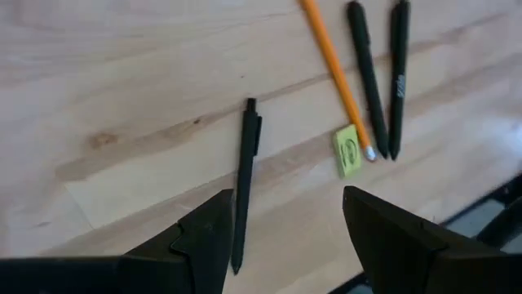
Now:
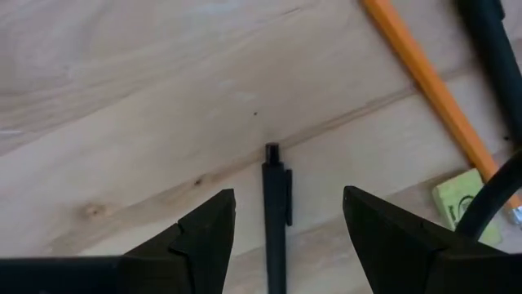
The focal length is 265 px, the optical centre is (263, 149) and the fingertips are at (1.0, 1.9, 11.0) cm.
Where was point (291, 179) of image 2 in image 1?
[261, 123]
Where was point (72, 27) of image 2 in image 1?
out of view
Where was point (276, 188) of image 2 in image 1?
[250, 129]
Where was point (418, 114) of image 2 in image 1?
[330, 91]
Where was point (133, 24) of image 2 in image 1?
out of view
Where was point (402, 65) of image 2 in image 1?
[325, 60]
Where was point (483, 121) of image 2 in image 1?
[358, 98]
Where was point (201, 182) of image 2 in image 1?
[199, 122]
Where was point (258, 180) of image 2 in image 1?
[239, 122]
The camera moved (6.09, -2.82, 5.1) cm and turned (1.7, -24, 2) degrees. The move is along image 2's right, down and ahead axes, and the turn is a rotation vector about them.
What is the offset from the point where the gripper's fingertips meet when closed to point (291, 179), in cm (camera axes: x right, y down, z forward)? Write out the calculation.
Same point in image 1: (261, 123)
Lens distortion: small
With the camera's turn undone = (261, 123) rotated by (-1.7, 24, -2) degrees = (378, 127)
Parallax in x = 378 − 291 = 87 px
Pixels from centre = 378 − 263 = 115 px
Depth = (focal length × move right − pixels from centre × move ahead) ÷ parallax = (265 × 6.09 − 115 × 5.1) ÷ 87 = (1613.85 − 586.5) ÷ 87 = 1027.35 ÷ 87 = 11.8 cm
Right of the camera = (x − centre x) × depth ÷ focal length = (291 − 263) × 11.8 ÷ 265 = 1.2 cm
Down from the camera = (y − centre y) × depth ÷ focal length = (179 − 149) × 11.8 ÷ 265 = 1.3 cm
Offset = (right, down, depth) − fingertips = (1.2, 1.3, 11.8) − (1.0, 1.9, 11.0) = (0.2, -0.6, 0.8) cm
Between the fingers? maybe
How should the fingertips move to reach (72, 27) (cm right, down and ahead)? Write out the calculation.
Same point in image 1: out of view, so can't triangulate
Depth ≈ 10.5 cm
Right of the camera = (x − centre x) × depth ÷ focal length = (72 − 263) × 10.5 ÷ 265 = -7.6 cm
Down from the camera = (y − centre y) × depth ÷ focal length = (27 − 149) × 10.5 ÷ 265 = -4.8 cm
Offset = (right, down, depth) − fingertips = (-7.6, -4.8, 10.5) − (1.0, 1.9, 11.0) = (-8.6, -6.7, -0.5) cm
Between the fingers? no
